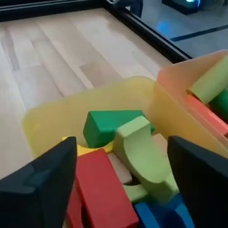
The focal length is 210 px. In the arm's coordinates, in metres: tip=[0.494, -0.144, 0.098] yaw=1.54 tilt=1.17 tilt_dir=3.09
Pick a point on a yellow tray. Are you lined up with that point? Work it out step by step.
Yellow tray: pixel (51, 114)
Going straight down, the gripper lands at: (111, 194)
Error right in the image ≈ -0.051 m
Error up in the image ≈ 0.058 m
Image right, in the arm's axes = (cos(yaw), sin(yaw)) = (cos(1.54), sin(1.54)) = (0.031, 1.000)
Image up, in the arm's axes = (-sin(yaw), cos(yaw)) = (-1.000, 0.031)
Move = error right × image right + error up × image up = -0.051 × (0.031, 1.000) + 0.058 × (-1.000, 0.031) = (-0.060, -0.049) m
Target = tip + move = (0.494, -0.144) + (-0.060, -0.049) = (0.434, -0.193) m
Length of the move = √((-0.060)² + (-0.049)²) = 0.077 m
Lined up (within 0.02 m)? 0.077 ≥ 0.02, so no
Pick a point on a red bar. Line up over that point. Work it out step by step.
Red bar: pixel (101, 190)
Going straight down, the gripper lands at: (111, 194)
Error right in the image ≈ -0.007 m
Error up in the image ≈ 0.002 m
Image right, in the arm's axes = (cos(yaw), sin(yaw)) = (cos(1.54), sin(1.54)) = (0.031, 1.000)
Image up, in the arm's axes = (-sin(yaw), cos(yaw)) = (-1.000, 0.031)
Move = error right × image right + error up × image up = -0.007 × (0.031, 1.000) + 0.002 × (-1.000, 0.031) = (-0.002, -0.007) m
Target = tip + move = (0.494, -0.144) + (-0.002, -0.007) = (0.492, -0.151) m
Length of the move = √((-0.002)² + (-0.007)²) = 0.007 m
Already lined up (within 0.02 m)? 0.007 < 0.02, so yes
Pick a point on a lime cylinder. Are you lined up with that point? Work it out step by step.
Lime cylinder: pixel (215, 78)
Going straight down, the gripper lands at: (111, 194)
Error right in the image ≈ 0.122 m
Error up in the image ≈ 0.132 m
Image right, in the arm's axes = (cos(yaw), sin(yaw)) = (cos(1.54), sin(1.54)) = (0.031, 1.000)
Image up, in the arm's axes = (-sin(yaw), cos(yaw)) = (-1.000, 0.031)
Move = error right × image right + error up × image up = 0.122 × (0.031, 1.000) + 0.132 × (-1.000, 0.031) = (-0.128, 0.126) m
Target = tip + move = (0.494, -0.144) + (-0.128, 0.126) = (0.366, -0.018) m
Length of the move = √((-0.128)² + 0.126²) = 0.180 m
Lined up (within 0.02 m)? 0.180 ≥ 0.02, so no
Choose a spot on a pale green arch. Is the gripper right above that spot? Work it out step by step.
Pale green arch: pixel (142, 155)
Going straight down, the gripper lands at: (111, 194)
Error right in the image ≈ 0.026 m
Error up in the image ≈ 0.031 m
Image right, in the arm's axes = (cos(yaw), sin(yaw)) = (cos(1.54), sin(1.54)) = (0.031, 1.000)
Image up, in the arm's axes = (-sin(yaw), cos(yaw)) = (-1.000, 0.031)
Move = error right × image right + error up × image up = 0.026 × (0.031, 1.000) + 0.031 × (-1.000, 0.031) = (-0.030, 0.027) m
Target = tip + move = (0.494, -0.144) + (-0.030, 0.027) = (0.464, -0.117) m
Length of the move = √((-0.030)² + 0.027²) = 0.040 m
Lined up (within 0.02 m)? 0.040 ≥ 0.02, so no
